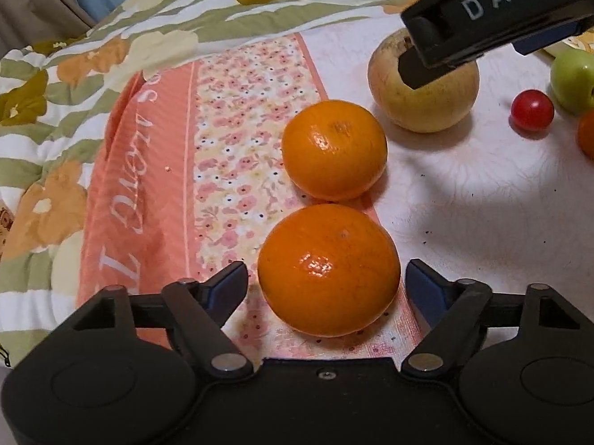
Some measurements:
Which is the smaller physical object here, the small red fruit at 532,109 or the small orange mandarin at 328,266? small red fruit
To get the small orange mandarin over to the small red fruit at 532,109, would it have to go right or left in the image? right
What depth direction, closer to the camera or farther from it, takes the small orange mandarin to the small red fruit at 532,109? farther
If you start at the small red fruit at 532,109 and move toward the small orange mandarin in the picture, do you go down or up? down
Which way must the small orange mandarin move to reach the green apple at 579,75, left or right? right
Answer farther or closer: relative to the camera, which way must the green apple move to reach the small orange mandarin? closer
